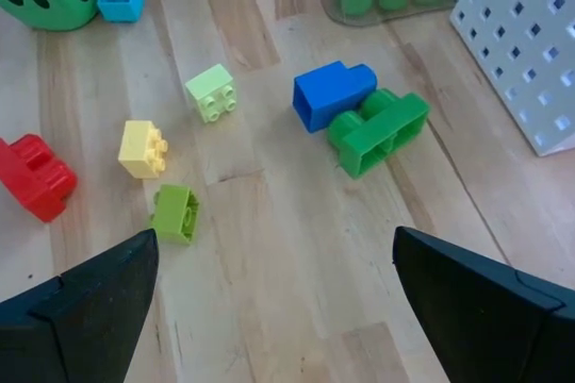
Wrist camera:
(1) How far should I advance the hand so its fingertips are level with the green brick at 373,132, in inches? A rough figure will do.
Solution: ~5 inches
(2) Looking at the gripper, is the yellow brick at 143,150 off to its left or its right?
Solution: left
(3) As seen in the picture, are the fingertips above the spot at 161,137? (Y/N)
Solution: N
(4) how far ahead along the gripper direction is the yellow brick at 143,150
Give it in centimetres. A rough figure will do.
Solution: ~14 centimetres
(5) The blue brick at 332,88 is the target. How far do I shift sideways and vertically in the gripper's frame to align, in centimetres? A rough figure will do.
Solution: right: 5 centimetres and up: 4 centimetres
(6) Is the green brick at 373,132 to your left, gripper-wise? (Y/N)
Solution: N
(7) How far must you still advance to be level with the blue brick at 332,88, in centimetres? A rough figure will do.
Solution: ~16 centimetres
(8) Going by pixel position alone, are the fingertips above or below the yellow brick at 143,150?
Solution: below
